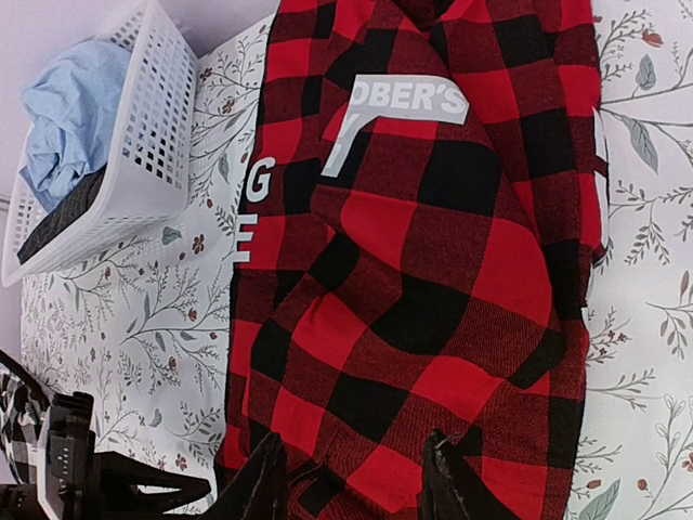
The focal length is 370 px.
[INFO] farther from viewpoint the spot at pixel [368, 83] vs the spot at pixel [194, 471]: The spot at pixel [194, 471]
[INFO] measured depth of the spot at pixel [327, 271]: 0.212 meters
[INFO] 3D distance between the spot at pixel [426, 418] and the spot at pixel [416, 51]: 0.206 meters
[INFO] spatial distance the spot at pixel [368, 83] to the spot at pixel [592, 334]: 0.192 meters
[INFO] front-most of the spot at pixel [416, 51], the spot at pixel [474, 352]: The spot at pixel [474, 352]
[INFO] the spot at pixel [426, 418] camera range: 0.182 meters
[INFO] the spot at pixel [592, 334] range from camera: 0.165 meters
